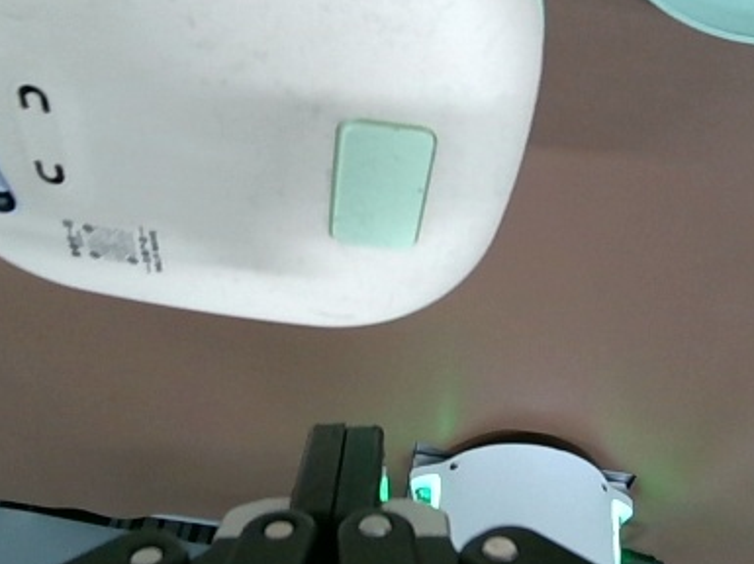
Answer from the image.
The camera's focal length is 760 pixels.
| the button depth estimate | 21 cm. |
